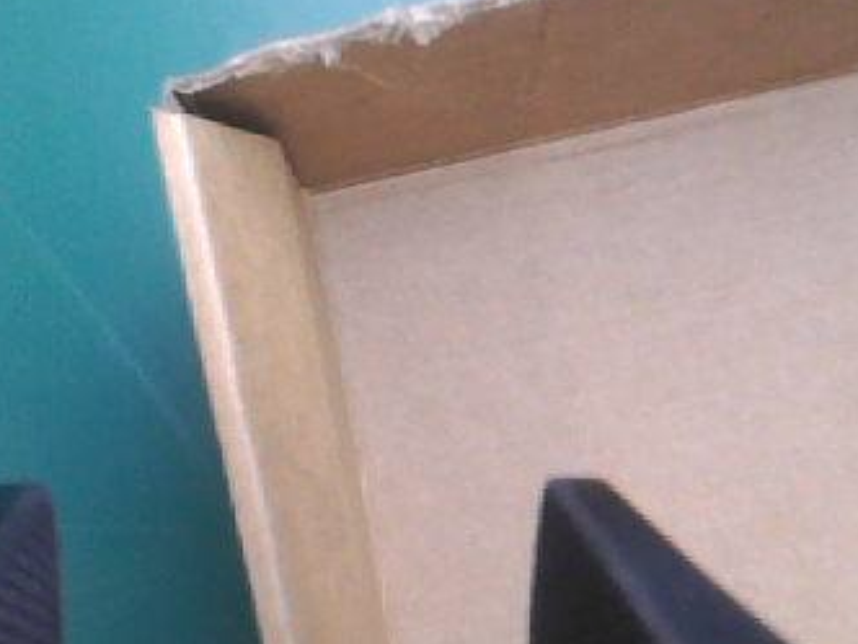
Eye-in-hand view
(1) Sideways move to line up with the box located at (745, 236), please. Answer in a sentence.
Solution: The lateral move that lines the hand up with the box located at (745, 236) is 0.094 metres right.
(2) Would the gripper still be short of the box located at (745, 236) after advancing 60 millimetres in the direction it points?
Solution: Yes.
